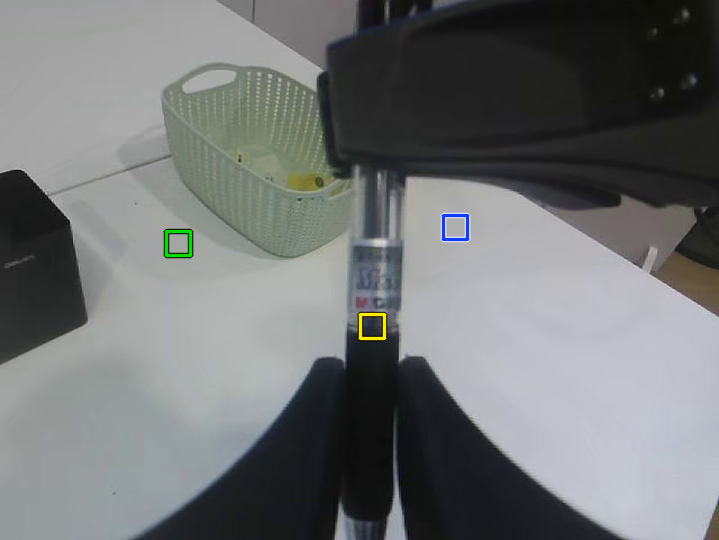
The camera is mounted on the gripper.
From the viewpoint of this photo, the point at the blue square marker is 62.1 centimetres away.
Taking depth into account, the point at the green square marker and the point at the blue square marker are 29.7 centimetres apart.
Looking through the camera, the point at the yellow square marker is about 10.5 centimetres away.
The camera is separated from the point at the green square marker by 51.4 centimetres.
